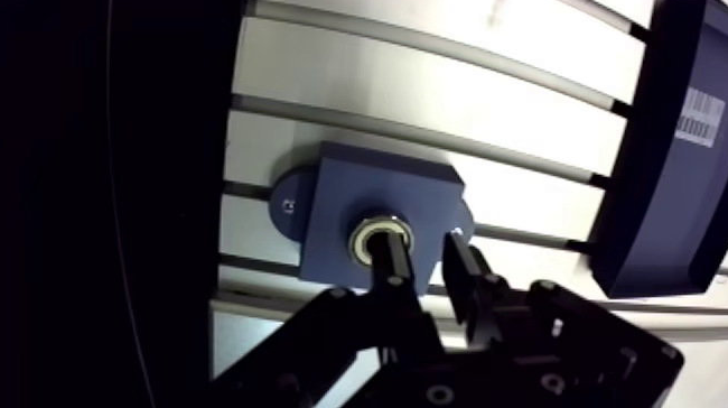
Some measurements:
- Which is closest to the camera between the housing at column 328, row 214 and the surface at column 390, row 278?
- The surface at column 390, row 278, it seems.
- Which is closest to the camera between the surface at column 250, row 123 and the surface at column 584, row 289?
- The surface at column 250, row 123, it seems.
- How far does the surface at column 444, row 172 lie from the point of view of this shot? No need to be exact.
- The surface at column 444, row 172 sits about 226 millimeters away.
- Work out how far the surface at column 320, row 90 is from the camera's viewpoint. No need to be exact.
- Maybe 213 millimeters.
